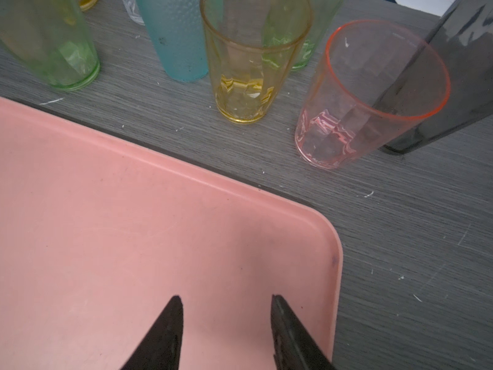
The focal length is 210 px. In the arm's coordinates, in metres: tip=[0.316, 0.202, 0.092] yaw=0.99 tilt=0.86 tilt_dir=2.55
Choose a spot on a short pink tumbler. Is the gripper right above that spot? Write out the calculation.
Short pink tumbler: pixel (406, 72)
Where the gripper would land: (226, 293)
Error right in the image ≈ 0.141 m
Error up in the image ≈ 0.148 m
Image right, in the arm's axes = (cos(yaw), sin(yaw)) = (cos(0.99), sin(0.99)) = (0.549, 0.836)
Image up, in the arm's axes = (-sin(yaw), cos(yaw)) = (-0.836, 0.549)
Move = error right × image right + error up × image up = 0.141 × (0.549, 0.836) + 0.148 × (-0.836, 0.549) = (-0.046, 0.199) m
Target = tip + move = (0.316, 0.202) + (-0.046, 0.199) = (0.270, 0.401) m
Length of the move = √((-0.046)² + 0.199²) = 0.204 m
Lined up (within 0.02 m)? 0.204 ≥ 0.02, so no
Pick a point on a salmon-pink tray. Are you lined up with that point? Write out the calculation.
Salmon-pink tray: pixel (90, 226)
Where the gripper would land: (226, 293)
Error right in the image ≈ -0.117 m
Error up in the image ≈ 0.050 m
Image right, in the arm's axes = (cos(yaw), sin(yaw)) = (cos(0.99), sin(0.99)) = (0.549, 0.836)
Image up, in the arm's axes = (-sin(yaw), cos(yaw)) = (-0.836, 0.549)
Move = error right × image right + error up × image up = -0.117 × (0.549, 0.836) + 0.050 × (-0.836, 0.549) = (-0.106, -0.070) m
Target = tip + move = (0.316, 0.202) + (-0.106, -0.070) = (0.210, 0.132) m
Length of the move = √((-0.106)² + (-0.070)²) = 0.127 m
Lined up (within 0.02 m)? 0.127 ≥ 0.02, so no
